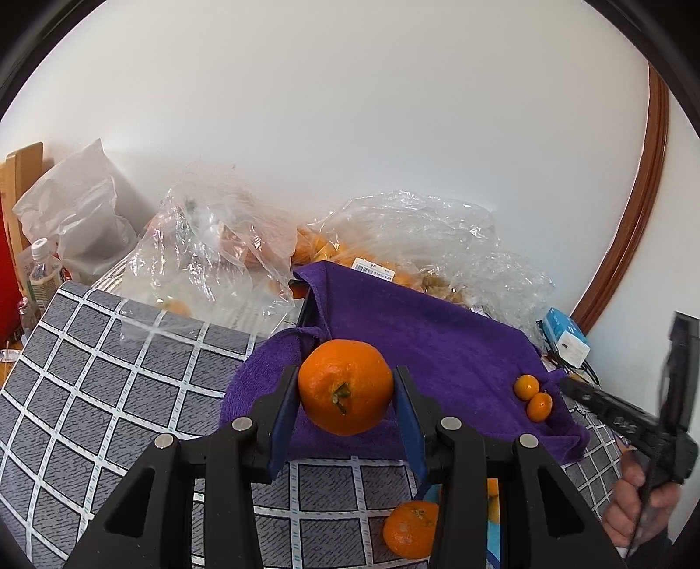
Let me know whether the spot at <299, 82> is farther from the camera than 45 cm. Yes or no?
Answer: No
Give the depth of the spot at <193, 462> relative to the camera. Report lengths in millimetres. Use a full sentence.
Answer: The spot at <193, 462> sits 61 mm from the camera.
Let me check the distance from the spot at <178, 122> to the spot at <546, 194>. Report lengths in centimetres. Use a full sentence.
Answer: The segment joining the spot at <178, 122> and the spot at <546, 194> has a length of 68.6 cm.
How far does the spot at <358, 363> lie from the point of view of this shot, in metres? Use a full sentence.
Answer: The spot at <358, 363> appears at a camera distance of 0.107 m.
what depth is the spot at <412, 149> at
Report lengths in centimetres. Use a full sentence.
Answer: The spot at <412, 149> is at a depth of 36.3 cm.
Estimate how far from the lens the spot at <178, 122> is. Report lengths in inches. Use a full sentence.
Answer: The camera sees the spot at <178, 122> at a depth of 12.0 in.
